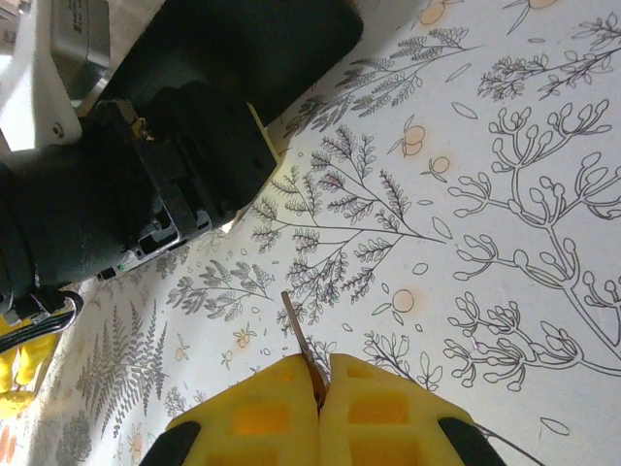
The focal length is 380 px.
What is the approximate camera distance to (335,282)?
0.554ft

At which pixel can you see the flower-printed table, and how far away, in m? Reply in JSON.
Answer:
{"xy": [505, 194], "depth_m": 0.129}

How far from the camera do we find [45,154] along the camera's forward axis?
14.2 cm

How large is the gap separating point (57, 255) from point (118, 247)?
24 mm

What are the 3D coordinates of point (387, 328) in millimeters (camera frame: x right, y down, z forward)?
(29, 37, 146)

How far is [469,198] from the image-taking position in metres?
0.137

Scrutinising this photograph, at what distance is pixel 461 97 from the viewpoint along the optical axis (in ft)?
0.492

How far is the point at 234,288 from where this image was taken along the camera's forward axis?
0.217m

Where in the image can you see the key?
(299, 335)

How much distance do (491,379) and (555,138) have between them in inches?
3.15

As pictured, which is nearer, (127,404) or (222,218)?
(222,218)

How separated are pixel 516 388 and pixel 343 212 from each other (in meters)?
0.098

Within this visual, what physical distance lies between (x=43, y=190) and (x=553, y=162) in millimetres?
172

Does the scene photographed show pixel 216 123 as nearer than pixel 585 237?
No

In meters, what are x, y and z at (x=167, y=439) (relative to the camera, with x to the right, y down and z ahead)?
(-0.023, 0.033, 0.060)

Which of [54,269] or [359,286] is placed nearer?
[54,269]

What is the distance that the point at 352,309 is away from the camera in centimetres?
15.9

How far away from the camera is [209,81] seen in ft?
0.640

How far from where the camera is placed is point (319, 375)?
3.11 inches
